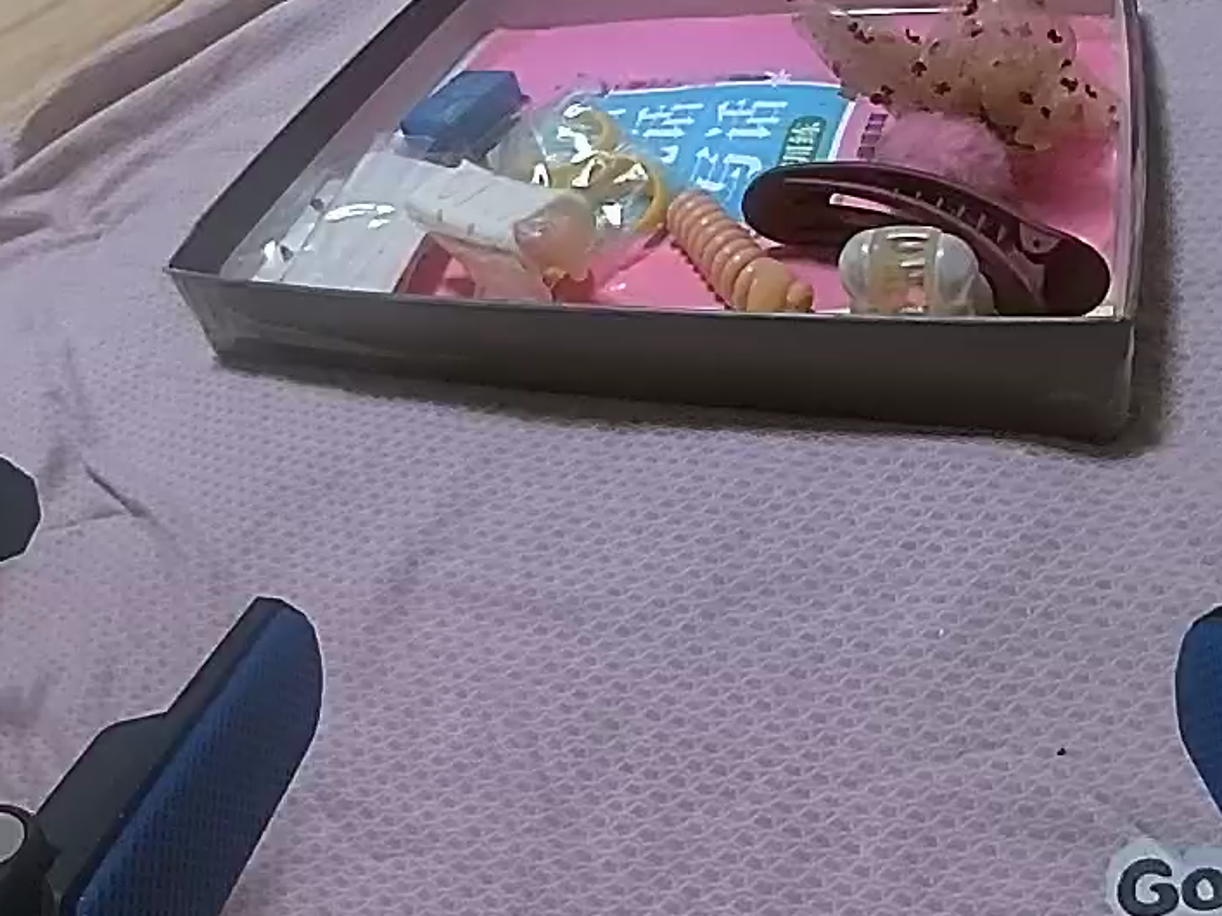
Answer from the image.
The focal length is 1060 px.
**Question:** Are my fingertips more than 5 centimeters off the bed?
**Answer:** Yep.

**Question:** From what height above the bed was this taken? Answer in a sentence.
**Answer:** It's 20.6 centimeters up.

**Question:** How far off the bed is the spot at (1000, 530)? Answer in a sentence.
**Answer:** It's 0.0 centimeters up.

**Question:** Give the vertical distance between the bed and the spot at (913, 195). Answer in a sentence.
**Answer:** It's 2.3 centimeters up.

